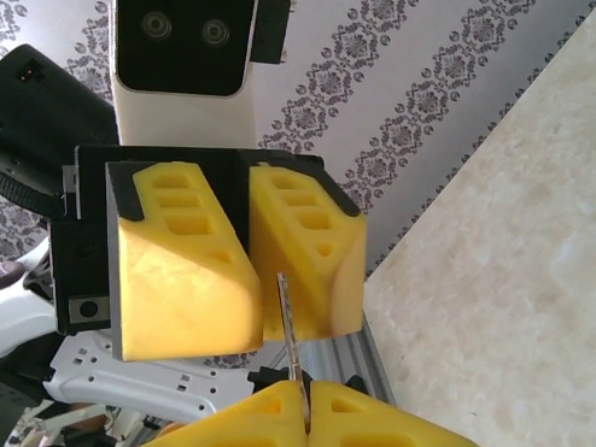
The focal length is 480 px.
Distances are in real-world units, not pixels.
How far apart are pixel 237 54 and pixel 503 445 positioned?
36.9cm

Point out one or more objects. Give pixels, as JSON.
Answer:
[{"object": "key", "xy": [290, 324]}]

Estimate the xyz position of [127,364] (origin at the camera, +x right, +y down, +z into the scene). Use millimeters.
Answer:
(-161, 133, 445)

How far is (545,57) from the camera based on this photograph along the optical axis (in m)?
0.674

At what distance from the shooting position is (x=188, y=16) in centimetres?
15.3

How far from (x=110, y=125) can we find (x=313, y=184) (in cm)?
12.7

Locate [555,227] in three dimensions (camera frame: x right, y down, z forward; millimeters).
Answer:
(246, 3, 450)

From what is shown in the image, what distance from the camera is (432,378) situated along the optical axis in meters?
0.485

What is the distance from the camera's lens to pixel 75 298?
0.164 m

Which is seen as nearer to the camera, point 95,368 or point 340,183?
point 95,368

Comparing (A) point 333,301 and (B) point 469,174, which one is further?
(B) point 469,174

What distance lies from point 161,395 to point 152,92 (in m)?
0.350

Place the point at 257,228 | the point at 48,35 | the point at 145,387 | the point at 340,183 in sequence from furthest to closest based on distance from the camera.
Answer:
the point at 340,183 > the point at 48,35 > the point at 145,387 > the point at 257,228

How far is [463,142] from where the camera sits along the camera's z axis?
714 mm

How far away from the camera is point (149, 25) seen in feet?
0.496

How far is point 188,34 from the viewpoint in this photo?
15.6 centimetres

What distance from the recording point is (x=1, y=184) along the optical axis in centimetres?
22.4

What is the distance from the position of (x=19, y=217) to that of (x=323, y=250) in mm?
714
